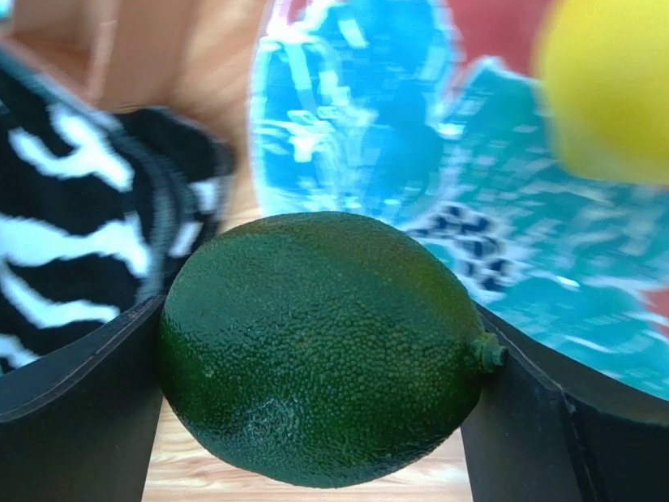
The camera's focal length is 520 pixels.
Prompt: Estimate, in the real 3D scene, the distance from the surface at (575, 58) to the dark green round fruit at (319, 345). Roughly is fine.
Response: 92 mm

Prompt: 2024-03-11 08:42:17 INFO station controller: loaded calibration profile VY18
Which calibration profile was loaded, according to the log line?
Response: Profile VY18

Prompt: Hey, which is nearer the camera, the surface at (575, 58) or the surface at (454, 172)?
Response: the surface at (575, 58)

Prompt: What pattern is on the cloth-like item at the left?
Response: It has irregular white stripes on black, like a zebra print.

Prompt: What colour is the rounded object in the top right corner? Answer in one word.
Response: Yellow

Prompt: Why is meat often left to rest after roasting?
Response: Resting helps the meat keep more of its juices when it is cut.

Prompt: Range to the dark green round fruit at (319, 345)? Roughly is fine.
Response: 98 mm

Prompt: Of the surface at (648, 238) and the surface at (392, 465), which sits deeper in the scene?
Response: the surface at (648, 238)

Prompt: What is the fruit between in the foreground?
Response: The fruit is between the two dark jaws of the gripper.

